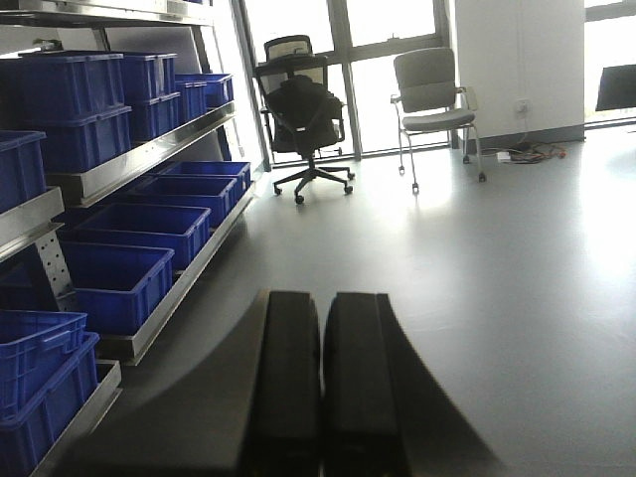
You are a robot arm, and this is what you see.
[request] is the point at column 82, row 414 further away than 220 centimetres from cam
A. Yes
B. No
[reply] B. No
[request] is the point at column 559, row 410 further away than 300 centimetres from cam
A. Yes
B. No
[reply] B. No
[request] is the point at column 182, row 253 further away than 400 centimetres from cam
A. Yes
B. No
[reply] B. No
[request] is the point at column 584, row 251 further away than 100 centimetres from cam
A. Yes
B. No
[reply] A. Yes
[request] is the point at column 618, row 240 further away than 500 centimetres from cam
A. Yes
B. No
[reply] B. No
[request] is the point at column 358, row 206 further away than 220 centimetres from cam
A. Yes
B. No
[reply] A. Yes
